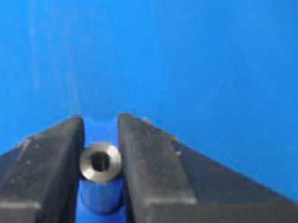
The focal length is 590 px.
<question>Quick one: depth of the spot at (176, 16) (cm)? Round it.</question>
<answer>Roughly 26cm from the viewpoint.</answer>
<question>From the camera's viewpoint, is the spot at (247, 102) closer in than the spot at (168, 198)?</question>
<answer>No.</answer>
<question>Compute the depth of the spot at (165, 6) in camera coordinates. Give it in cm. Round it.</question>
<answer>26cm.</answer>
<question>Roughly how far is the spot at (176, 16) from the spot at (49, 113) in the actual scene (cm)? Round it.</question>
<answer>Roughly 7cm in a straight line.</answer>
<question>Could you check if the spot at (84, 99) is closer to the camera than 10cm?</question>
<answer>No.</answer>
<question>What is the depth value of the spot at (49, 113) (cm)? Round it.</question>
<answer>Approximately 23cm.</answer>
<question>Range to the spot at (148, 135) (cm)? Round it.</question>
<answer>13cm, roughly.</answer>
